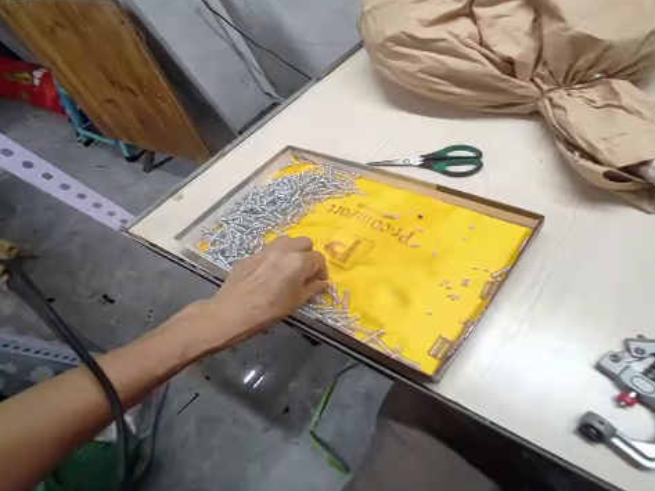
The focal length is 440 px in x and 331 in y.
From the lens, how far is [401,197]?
0.473 metres

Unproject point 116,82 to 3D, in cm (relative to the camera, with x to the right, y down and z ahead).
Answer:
(-59.9, -61.2, 116.2)

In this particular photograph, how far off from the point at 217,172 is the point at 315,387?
0.794 metres

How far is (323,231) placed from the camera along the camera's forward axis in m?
0.473

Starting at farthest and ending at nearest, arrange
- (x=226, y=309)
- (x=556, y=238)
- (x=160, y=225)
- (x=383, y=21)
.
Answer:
(x=160, y=225) > (x=383, y=21) > (x=556, y=238) > (x=226, y=309)

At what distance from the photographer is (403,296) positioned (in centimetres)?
41.2

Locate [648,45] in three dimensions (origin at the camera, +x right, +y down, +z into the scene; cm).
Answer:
(31.7, -26.0, 37.8)

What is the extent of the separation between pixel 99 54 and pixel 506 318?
48.92 inches

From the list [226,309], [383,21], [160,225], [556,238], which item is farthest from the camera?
[160,225]

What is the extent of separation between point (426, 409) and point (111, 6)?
3.684 feet

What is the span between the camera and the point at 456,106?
523 millimetres

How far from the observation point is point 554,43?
0.396m

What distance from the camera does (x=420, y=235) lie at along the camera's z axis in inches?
17.43

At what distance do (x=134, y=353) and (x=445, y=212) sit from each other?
31.5 cm

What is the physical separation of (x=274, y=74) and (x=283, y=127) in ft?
3.045

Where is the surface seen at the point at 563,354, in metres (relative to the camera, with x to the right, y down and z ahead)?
(0.182, 0.107, 0.357)

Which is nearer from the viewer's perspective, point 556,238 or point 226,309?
point 226,309

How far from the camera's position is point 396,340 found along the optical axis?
39.3 centimetres

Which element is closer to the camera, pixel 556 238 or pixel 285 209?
pixel 556 238

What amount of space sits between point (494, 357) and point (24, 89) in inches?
113.96

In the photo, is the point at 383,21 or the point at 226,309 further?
the point at 383,21

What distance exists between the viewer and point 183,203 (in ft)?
1.901

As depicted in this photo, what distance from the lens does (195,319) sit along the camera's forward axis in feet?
1.069
